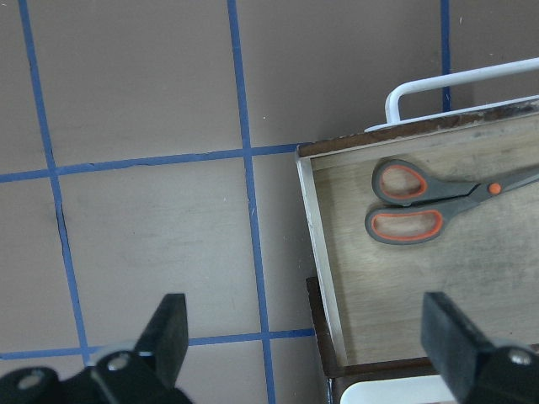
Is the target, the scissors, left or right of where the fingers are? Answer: right
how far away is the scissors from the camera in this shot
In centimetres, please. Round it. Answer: 36 centimeters
